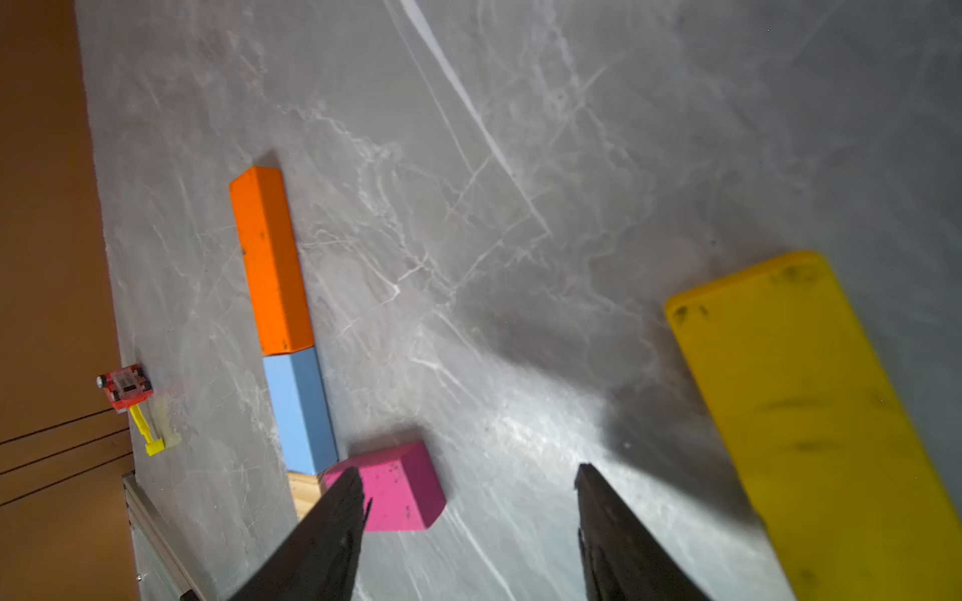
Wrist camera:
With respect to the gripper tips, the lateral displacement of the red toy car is 347 millimetres left.
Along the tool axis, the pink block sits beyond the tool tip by 29 millimetres.
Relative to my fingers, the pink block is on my left.
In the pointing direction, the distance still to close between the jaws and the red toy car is 197 millimetres.
